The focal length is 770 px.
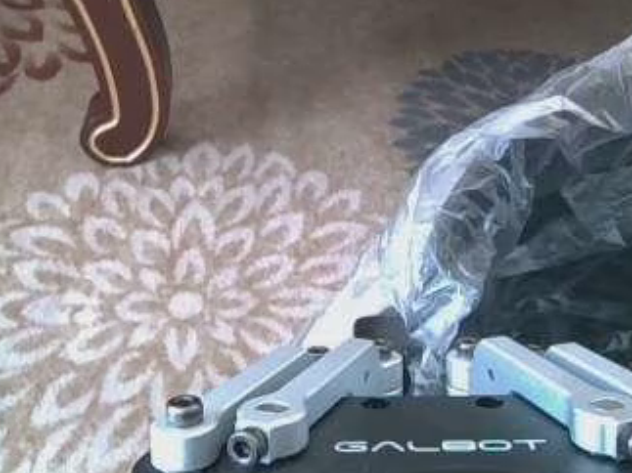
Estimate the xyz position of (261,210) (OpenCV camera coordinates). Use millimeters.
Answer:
(-57, -29, 827)

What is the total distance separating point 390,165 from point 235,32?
12.80 inches

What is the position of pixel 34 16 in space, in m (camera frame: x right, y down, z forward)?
(-0.383, -0.301, 1.053)

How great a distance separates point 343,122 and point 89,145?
0.964 feet

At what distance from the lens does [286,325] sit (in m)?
0.73

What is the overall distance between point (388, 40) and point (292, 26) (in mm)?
137

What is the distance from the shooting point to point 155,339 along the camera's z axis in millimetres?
715

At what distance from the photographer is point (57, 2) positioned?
107.5 centimetres

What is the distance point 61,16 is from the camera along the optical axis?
1054 mm

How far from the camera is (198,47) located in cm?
102.0

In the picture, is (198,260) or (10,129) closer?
(198,260)

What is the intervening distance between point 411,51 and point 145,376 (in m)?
0.58

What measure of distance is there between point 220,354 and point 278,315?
66 mm

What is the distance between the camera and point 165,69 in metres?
0.79

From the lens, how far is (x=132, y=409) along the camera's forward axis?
0.67 metres

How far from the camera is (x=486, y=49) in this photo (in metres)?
1.06

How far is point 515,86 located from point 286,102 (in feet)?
1.00

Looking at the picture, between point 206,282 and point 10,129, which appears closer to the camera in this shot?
point 206,282

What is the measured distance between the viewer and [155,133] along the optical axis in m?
0.84

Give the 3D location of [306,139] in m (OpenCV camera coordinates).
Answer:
(-0.011, -0.115, 0.907)

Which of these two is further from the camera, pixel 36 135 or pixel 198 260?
pixel 36 135
